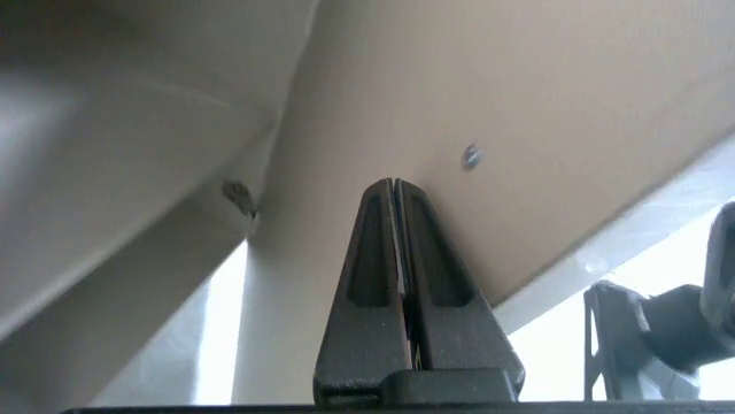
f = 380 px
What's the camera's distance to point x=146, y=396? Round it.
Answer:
23 inches
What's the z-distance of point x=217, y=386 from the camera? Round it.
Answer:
26 inches
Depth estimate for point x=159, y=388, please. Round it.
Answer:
24 inches
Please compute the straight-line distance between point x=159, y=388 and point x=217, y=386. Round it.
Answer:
4 inches
